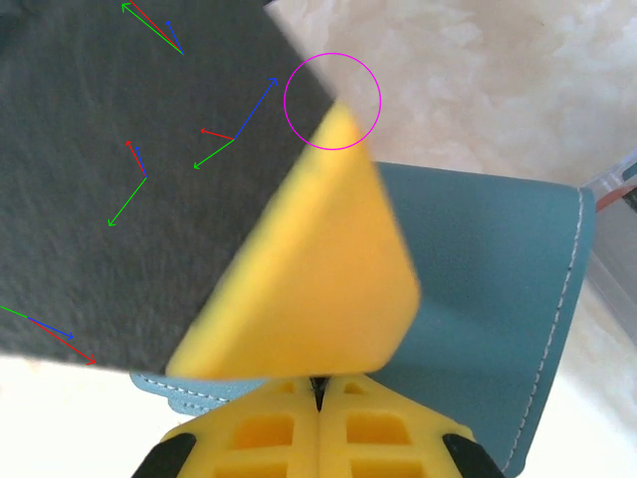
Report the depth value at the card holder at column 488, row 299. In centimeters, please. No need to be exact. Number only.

9

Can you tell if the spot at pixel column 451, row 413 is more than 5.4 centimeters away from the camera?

yes

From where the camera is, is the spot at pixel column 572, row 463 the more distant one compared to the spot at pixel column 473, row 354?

yes

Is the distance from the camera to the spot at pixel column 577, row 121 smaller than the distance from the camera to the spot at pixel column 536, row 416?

no

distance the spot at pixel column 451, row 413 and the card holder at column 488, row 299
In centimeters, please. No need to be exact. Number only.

3

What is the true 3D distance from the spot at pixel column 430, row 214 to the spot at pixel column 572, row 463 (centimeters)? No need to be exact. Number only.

15

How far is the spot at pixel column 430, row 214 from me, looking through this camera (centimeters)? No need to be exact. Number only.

9

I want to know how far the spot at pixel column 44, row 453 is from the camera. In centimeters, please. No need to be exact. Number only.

25

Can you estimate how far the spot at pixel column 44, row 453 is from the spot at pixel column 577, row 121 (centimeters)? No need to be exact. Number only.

37

